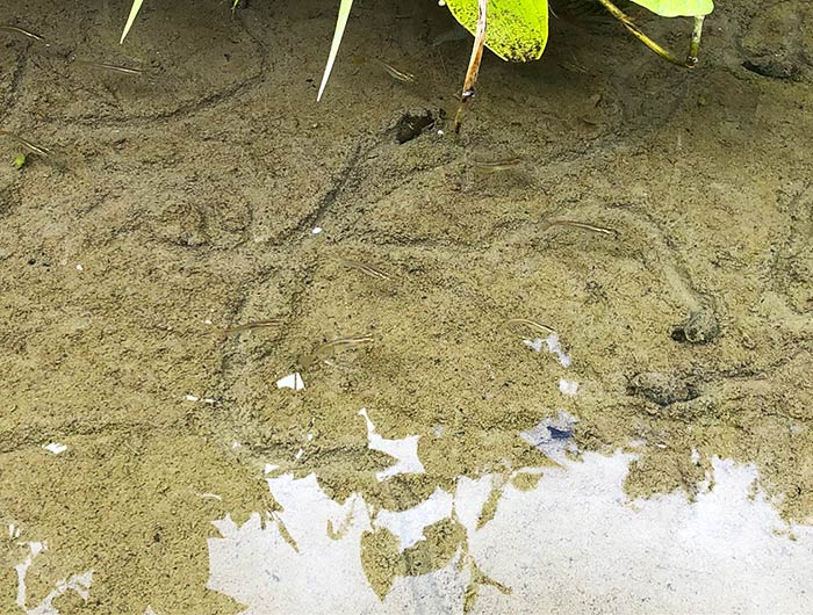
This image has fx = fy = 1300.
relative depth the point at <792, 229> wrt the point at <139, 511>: 13.3 centimetres
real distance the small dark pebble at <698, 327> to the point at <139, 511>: 38.7 centimetres
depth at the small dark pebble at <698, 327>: 88.1 centimetres
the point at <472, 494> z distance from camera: 81.9 centimetres
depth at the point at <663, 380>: 86.0 centimetres
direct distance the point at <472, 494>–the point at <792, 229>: 31.3 centimetres
